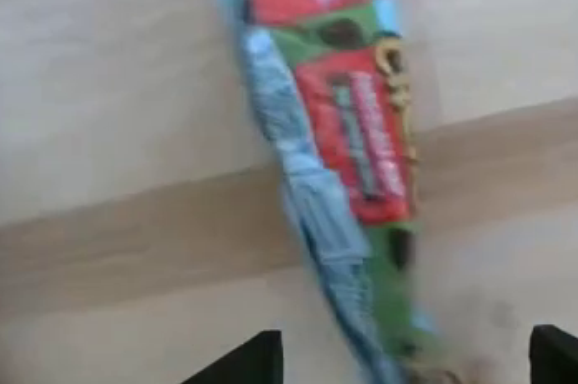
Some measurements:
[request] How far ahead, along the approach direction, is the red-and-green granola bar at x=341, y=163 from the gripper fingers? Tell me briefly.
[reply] 1.0 cm forward.
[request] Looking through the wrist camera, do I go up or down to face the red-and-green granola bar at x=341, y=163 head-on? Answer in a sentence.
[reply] Camera frame says up.
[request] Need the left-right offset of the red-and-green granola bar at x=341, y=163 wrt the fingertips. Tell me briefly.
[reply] 1.2 cm left, approximately.
